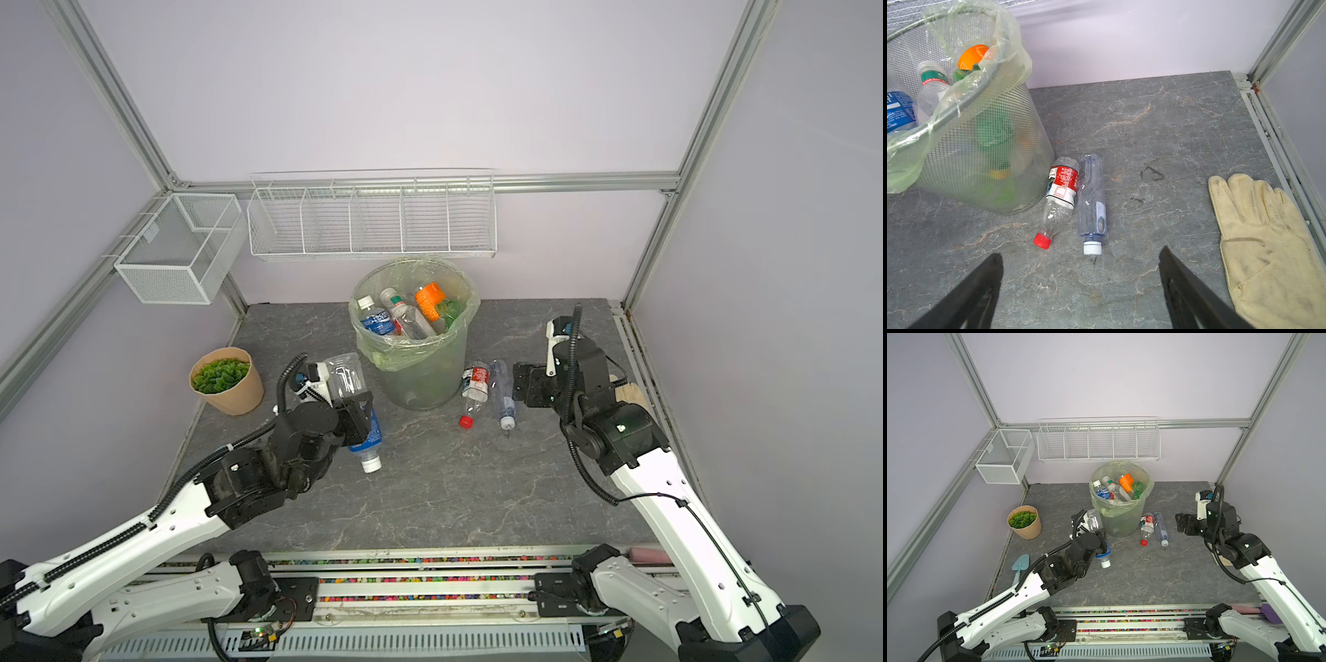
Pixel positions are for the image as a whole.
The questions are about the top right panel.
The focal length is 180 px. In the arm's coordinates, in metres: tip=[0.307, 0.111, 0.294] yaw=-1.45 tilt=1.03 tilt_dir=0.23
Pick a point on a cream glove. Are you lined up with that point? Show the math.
Cream glove: pixel (1259, 242)
Where the gripper would land if lowered straight down: (1108, 275)
Gap right in the image ≈ 0.249 m
Gap up in the image ≈ 0.040 m
Image right, in the arm's axes = (cos(yaw), sin(yaw)) = (cos(-1.45), sin(-1.45)) = (0.121, -0.993)
Image up, in the arm's axes = (-sin(yaw), cos(yaw)) = (0.993, 0.121)
Move = gap right × image right + gap up × image up = 0.249 × (0.121, -0.993) + 0.040 × (0.993, 0.121) = (0.070, -0.242) m
Goal = tip + move = (0.307, 0.111) + (0.070, -0.242) = (0.377, -0.131) m
Distance to move = √(0.070² + (-0.242)²) = 0.252 m
Lined up (within 0.02 m)? 0.252 ≥ 0.02, so no
